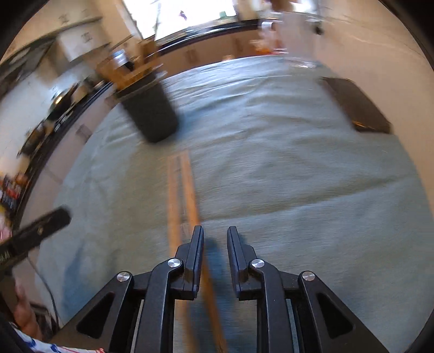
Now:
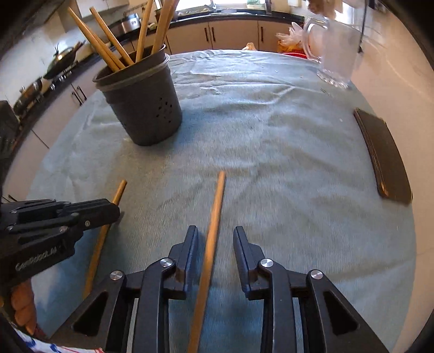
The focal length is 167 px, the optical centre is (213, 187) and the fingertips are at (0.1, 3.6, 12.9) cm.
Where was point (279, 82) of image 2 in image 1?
[254, 77]
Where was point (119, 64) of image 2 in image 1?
[127, 83]
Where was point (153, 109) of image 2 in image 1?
[159, 110]
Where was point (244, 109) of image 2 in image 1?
[228, 101]
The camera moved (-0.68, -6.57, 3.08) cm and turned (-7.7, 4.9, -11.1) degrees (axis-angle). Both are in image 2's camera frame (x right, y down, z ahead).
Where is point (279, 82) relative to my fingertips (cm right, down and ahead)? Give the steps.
In image 1: (254, 77)
Lens distortion: too large to triangulate
Estimated depth ≈ 22.5 cm
Right of the camera ≈ 11.1 cm
Down from the camera ≈ -17.7 cm
From the fingertips = (right, down, depth) - fingertips = (11.1, -17.7, 22.5) - (0.1, 3.6, 12.9) = (11.0, -21.3, 9.6) cm
Between the fingers? no
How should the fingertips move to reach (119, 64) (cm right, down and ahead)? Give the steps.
In image 1: (127, 83)
Lens distortion: too large to triangulate
Estimated depth ≈ 12.6 cm
Right of the camera ≈ -10.6 cm
Down from the camera ≈ -13.8 cm
From the fingertips = (right, down, depth) - fingertips = (-10.6, -13.8, 12.6) - (0.1, 3.6, 12.9) = (-10.7, -17.4, -0.3) cm
Between the fingers? no
